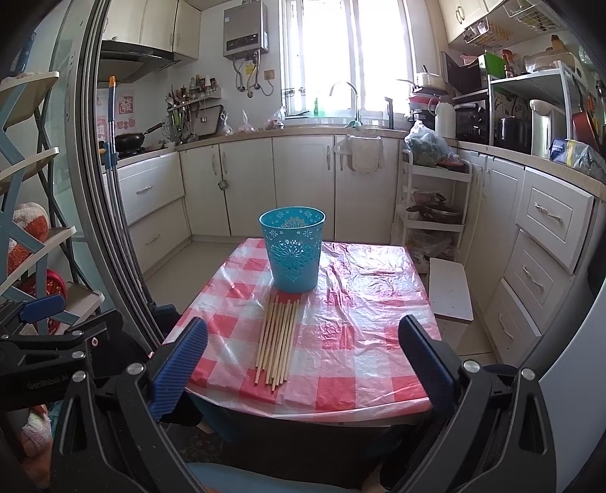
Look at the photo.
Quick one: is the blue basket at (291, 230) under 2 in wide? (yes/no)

no

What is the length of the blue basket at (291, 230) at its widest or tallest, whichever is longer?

7.6 in

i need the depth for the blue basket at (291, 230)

16.5 in

